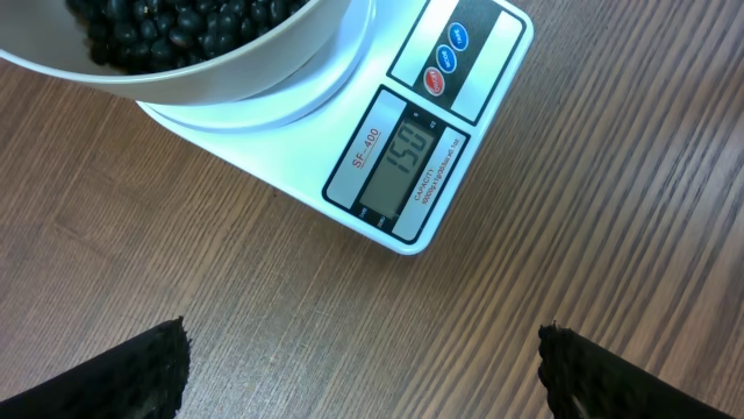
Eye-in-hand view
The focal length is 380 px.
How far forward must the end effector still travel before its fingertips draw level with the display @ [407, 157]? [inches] 4.8 in forward.
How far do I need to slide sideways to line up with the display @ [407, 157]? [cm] Just about 1.9 cm right.
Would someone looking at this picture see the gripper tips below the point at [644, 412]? No.
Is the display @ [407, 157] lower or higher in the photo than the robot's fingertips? In the photo, the display @ [407, 157] appears higher than the robot's fingertips.
